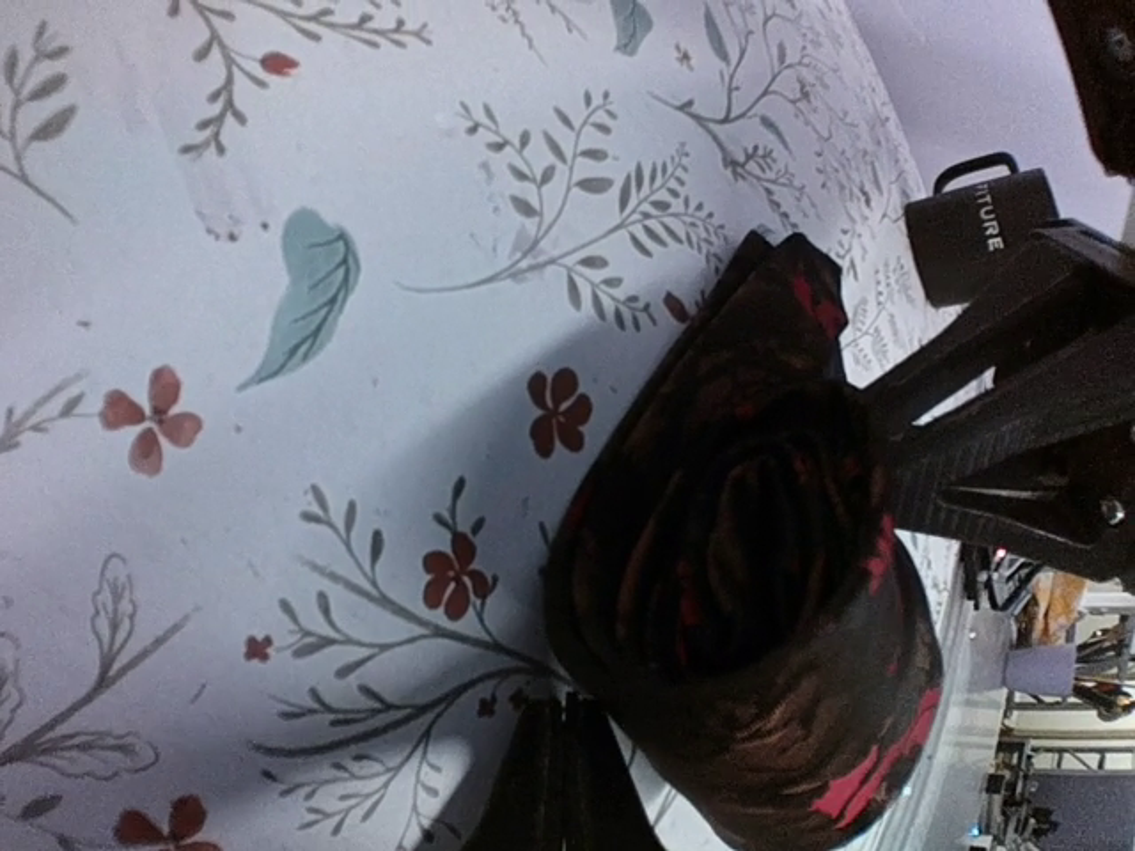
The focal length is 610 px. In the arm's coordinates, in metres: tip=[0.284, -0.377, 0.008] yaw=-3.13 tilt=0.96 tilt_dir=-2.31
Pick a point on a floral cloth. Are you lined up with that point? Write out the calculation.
Floral cloth: at (357, 261)
Spot straight below the gripper: (564, 723)
Offset right in the picture ≈ -0.039 m
Offset up in the picture ≈ 0.071 m
Picture right, in the arm's axes = (cos(yaw), sin(yaw)) = (cos(-3.13), sin(-3.13)) = (-1.000, -0.012)
Picture up, in the arm's axes = (-sin(yaw), cos(yaw)) = (0.012, -1.000)
Move = offset right × picture right + offset up × picture up = -0.039 × (-1.000, -0.012) + 0.071 × (0.012, -1.000) = (0.040, -0.071) m
New position = tip + move = (0.284, -0.377) + (0.040, -0.071) = (0.324, -0.448) m
Distance to move = √(0.040² + (-0.071)²) = 0.081 m
Lined up (within 0.02 m)? 0.081 ≥ 0.02, so no
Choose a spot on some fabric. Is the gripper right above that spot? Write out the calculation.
Fabric: at (735, 598)
Spot straight below the gripper: (564, 723)
Offset right in the picture ≈ 0.013 m
Offset up in the picture ≈ 0.022 m
Picture right, in the arm's axes = (cos(yaw), sin(yaw)) = (cos(-3.13), sin(-3.13)) = (-1.000, -0.012)
Picture up, in the arm's axes = (-sin(yaw), cos(yaw)) = (0.012, -1.000)
Move = offset right × picture right + offset up × picture up = 0.013 × (-1.000, -0.012) + 0.022 × (0.012, -1.000) = (-0.013, -0.022) m
New position = tip + move = (0.284, -0.377) + (-0.013, -0.022) = (0.271, -0.399) m
Distance to move = √((-0.013)² + (-0.022)²) = 0.026 m
Lined up (within 0.02 m)? 0.026 ≥ 0.02, so no
